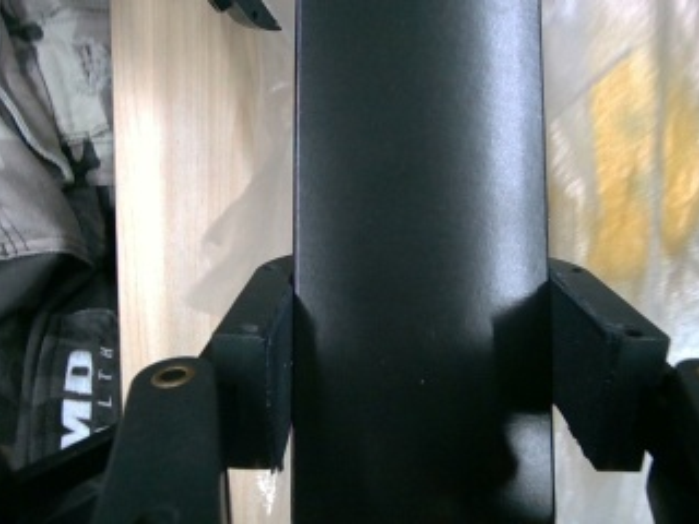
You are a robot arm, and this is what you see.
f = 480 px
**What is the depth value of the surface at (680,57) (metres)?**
0.275 meters

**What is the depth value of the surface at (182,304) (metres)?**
0.242 meters

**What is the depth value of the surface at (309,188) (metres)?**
0.091 meters

